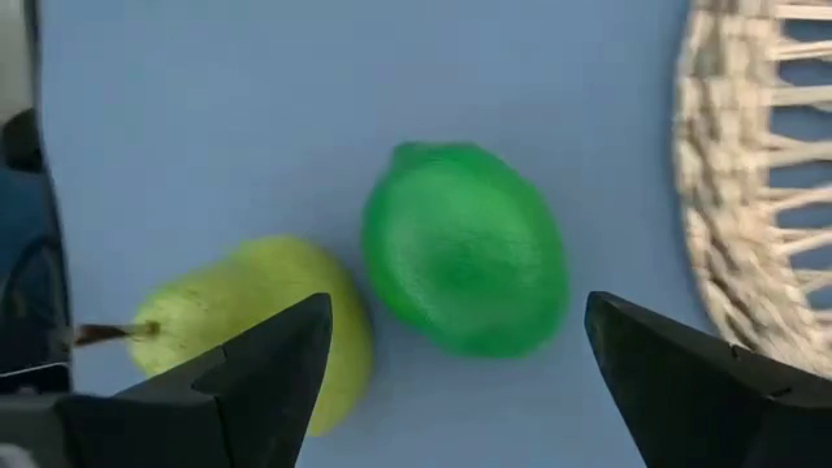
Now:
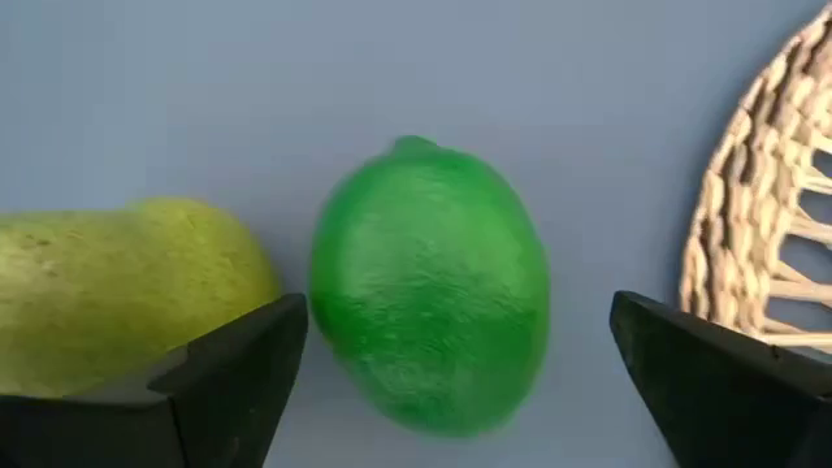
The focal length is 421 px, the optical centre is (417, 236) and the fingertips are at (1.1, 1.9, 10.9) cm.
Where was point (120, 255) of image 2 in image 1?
[241, 289]
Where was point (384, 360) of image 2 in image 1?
[443, 320]
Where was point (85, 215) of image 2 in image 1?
[209, 266]
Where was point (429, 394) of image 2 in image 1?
[479, 330]
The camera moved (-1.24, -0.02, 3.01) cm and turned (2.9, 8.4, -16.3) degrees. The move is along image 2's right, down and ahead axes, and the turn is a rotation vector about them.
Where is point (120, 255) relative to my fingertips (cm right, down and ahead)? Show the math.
In image 1: (241, 289)
Lens distortion: small
Corrected for the turn = (241, 289) rotated by (-2.9, -8.4, 16.3) degrees = (151, 250)
Shift in x = 151 − 120 = 31 px
Pixels from centre = 151 − 417 = -266 px
Depth = (focal length × move right − pixels from centre × move ahead) / shift = (421 × (-1.24) − (-266) × 3.01) / 31 = (-522.04 − (-800.66)) / 31 = 278.62 / 31 = 9.0 cm
Right of the camera = (x − centre x) × depth / focal length = (120 − 417) × 9.0 / 421 = -6.3 cm
Down from the camera = (y − centre y) × depth / focal length = (255 − 236) × 9.0 / 421 = 0.4 cm
From the fingertips = (right, down, depth) − fingertips = (-6.3, 0.4, 9.0) − (1.1, 1.9, 10.9) = (-7.4, -1.5, -1.9) cm
Would closing now pinch that exact spot? no
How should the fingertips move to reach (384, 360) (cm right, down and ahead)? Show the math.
In image 1: (443, 320)
Lens distortion: small
Corrected for the turn = (443, 320) rotated by (-2.9, -8.4, 16.3) degrees = (354, 338)
Shift in x = 354 − 384 = -30 px
Pixels from centre = 354 − 417 = -63 px
Depth = (focal length × move right − pixels from centre × move ahead) / shift = (421 × (-1.24) − (-63) × 3.01) / (-30) = (-522.04 − (-189.63)) / (-30) = -332.41 / (-30) = 11.1 cm
Right of the camera = (x − centre x) × depth / focal length = (384 − 417) × 11.1 / 421 = -0.9 cm
Down from the camera = (y − centre y) × depth / focal length = (360 − 236) × 11.1 / 421 = 3.3 cm
From the fingertips = (right, down, depth) − fingertips = (-0.9, 3.3, 11.1) − (1.1, 1.9, 10.9) = (-2.0, 1.4, 0.2) cm
Would closing now pinch that exact spot? maybe
